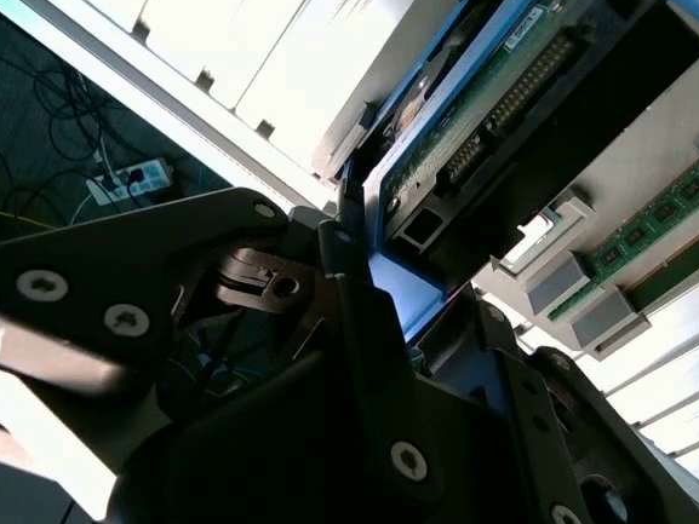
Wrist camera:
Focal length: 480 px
**Less than 2.6 inches from the camera: is that where point (419, 287) is? Return a boolean.**
false

**Can you measure point (419, 287) to point (688, 211) (inches)? Leave out the unit.**
7.0

**point (252, 157) vs point (57, 61), which is further away**
point (57, 61)

**Quick one: depth of point (688, 211) (inches)? Leave out the unit.**
9.0

